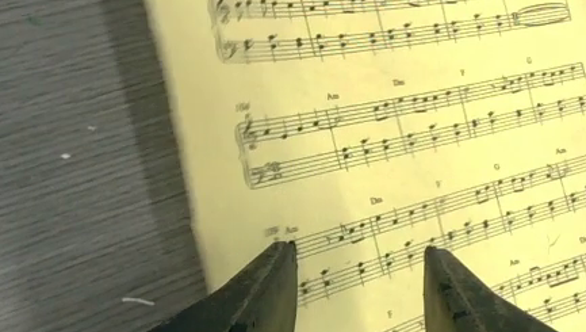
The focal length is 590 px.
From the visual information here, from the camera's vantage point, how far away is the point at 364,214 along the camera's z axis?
217mm

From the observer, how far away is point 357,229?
215 mm

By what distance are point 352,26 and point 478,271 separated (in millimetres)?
109

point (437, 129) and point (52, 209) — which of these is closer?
point (52, 209)

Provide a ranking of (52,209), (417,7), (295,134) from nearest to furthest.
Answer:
(52,209) < (295,134) < (417,7)

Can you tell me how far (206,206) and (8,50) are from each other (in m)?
0.08

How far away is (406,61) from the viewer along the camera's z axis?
22.9 centimetres

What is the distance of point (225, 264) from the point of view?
201mm

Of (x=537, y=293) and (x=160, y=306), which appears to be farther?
(x=537, y=293)

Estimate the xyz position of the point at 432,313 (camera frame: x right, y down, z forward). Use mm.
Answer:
(31, 33, 127)

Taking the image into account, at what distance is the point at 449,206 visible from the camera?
0.23 m

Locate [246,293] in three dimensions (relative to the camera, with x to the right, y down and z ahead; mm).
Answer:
(-8, 24, 110)

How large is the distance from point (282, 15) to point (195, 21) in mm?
31

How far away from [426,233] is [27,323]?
0.14 meters

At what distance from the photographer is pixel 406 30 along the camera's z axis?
23.1 cm

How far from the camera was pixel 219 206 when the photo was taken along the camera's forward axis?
0.664 feet

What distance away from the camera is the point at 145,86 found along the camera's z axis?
7.91 inches

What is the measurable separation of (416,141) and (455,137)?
18 millimetres

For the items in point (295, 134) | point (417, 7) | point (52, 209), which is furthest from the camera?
point (417, 7)

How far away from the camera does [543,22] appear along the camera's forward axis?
25.1 cm

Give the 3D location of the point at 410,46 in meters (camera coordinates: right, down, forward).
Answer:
(0.047, -0.047, 0.230)

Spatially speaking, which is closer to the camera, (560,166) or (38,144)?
(38,144)

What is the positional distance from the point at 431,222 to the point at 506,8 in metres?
0.10
